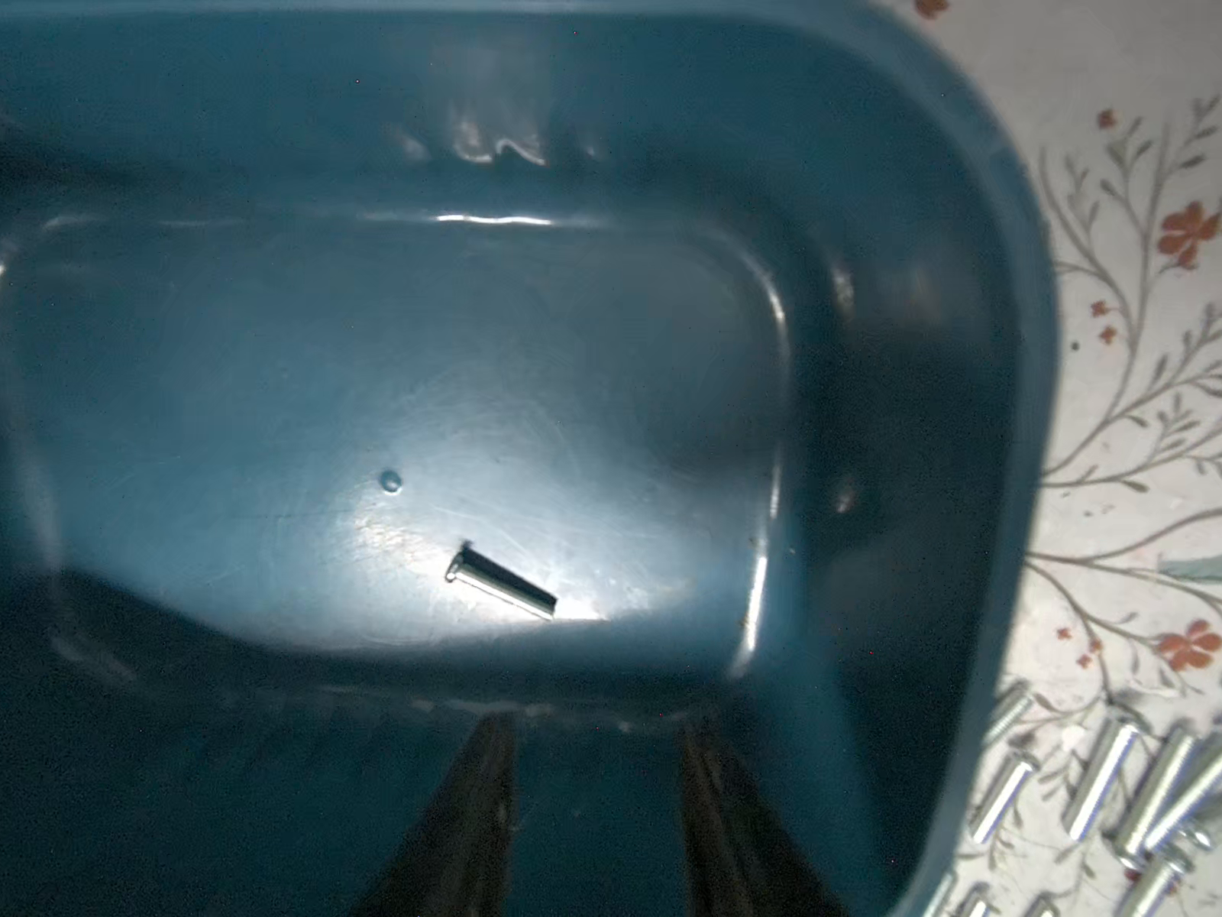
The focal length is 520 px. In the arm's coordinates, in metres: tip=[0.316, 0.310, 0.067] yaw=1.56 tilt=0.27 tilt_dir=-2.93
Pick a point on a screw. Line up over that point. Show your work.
Screw: at (1160, 781)
Spot straight below the gripper: (619, 596)
Gap right in the picture ≈ 0.164 m
Gap up in the picture ≈ -0.052 m
Picture right, in the arm's axes = (cos(yaw), sin(yaw)) = (cos(1.56), sin(1.56)) = (0.011, 1.000)
Picture up, in the arm's axes = (-sin(yaw), cos(yaw)) = (-1.000, 0.011)
Move = gap right × picture right + gap up × picture up = 0.164 × (0.011, 1.000) + (-0.052) × (-1.000, 0.011) = (0.054, 0.163) m
Goal = tip + move = (0.316, 0.310) + (0.054, 0.163) = (0.370, 0.473) m
Distance to move = √(0.054² + 0.163²) = 0.172 m
Lined up to begin with (within 0.02 m)? 0.172 ≥ 0.02, so no
